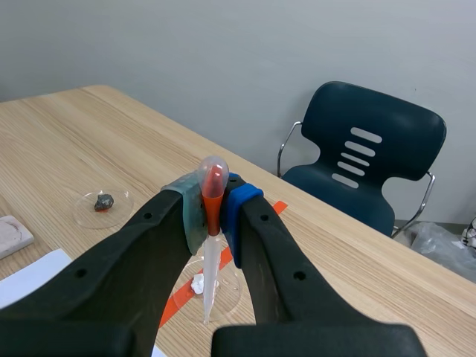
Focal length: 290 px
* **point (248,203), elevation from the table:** 28.7 cm.
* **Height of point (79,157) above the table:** 0.0 cm.
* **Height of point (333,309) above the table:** 30.1 cm.
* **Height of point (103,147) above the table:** 0.0 cm.
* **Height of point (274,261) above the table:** 29.5 cm.
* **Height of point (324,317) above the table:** 30.0 cm.
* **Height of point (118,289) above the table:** 28.6 cm.
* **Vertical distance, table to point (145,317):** 26.7 cm.
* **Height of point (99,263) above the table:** 29.1 cm.
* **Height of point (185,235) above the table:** 26.9 cm.
